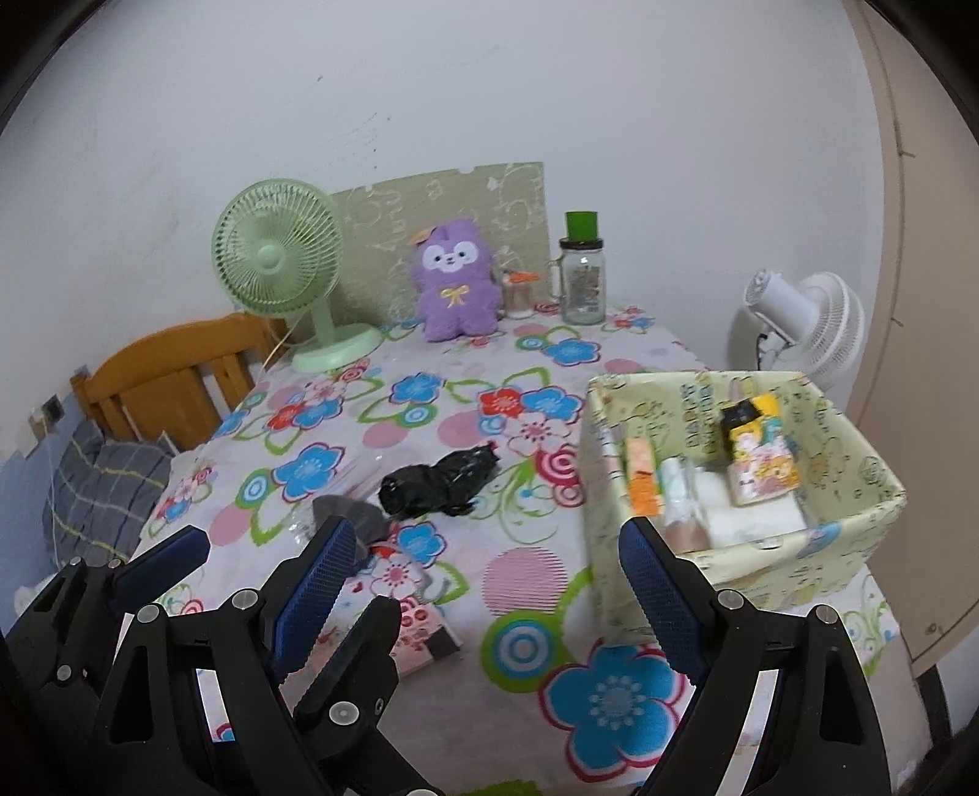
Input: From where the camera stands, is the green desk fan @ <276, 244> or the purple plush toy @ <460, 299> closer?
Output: The green desk fan.
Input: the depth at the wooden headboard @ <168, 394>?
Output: 73.8 centimeters.
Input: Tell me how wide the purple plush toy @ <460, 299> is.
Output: 12.5 centimeters.
